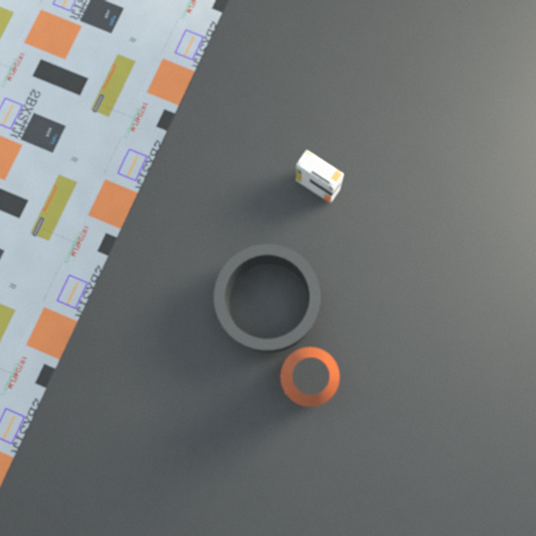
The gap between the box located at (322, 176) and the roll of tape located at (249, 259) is 0.067 metres.
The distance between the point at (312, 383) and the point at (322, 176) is 0.194 metres.
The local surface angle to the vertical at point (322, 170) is 90 degrees.
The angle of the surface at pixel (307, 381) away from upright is 90 degrees.
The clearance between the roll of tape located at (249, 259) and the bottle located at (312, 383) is 0.008 metres.
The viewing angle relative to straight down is 10 degrees.
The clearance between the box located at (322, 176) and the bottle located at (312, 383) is 0.146 metres.
